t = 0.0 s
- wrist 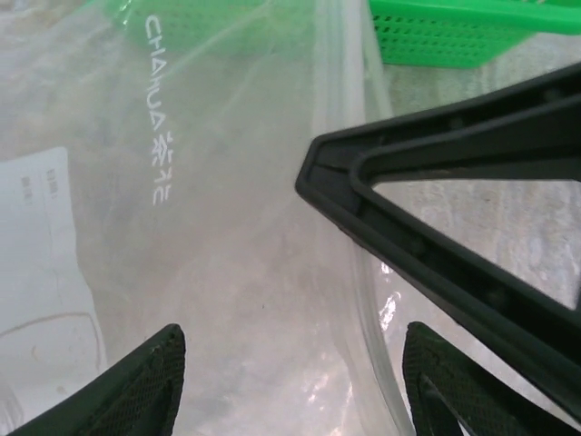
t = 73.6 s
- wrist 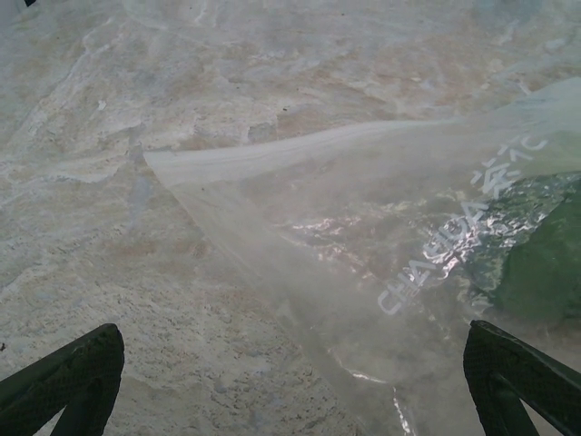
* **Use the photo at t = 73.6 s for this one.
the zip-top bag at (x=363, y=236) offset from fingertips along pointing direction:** 8.3 centimeters
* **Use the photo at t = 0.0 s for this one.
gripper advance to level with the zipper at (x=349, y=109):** 21.4 centimeters
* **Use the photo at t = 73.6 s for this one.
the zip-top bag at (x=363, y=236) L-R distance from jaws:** right: 3.5 centimeters
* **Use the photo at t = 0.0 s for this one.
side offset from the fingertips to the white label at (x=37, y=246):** left: 16.7 centimeters
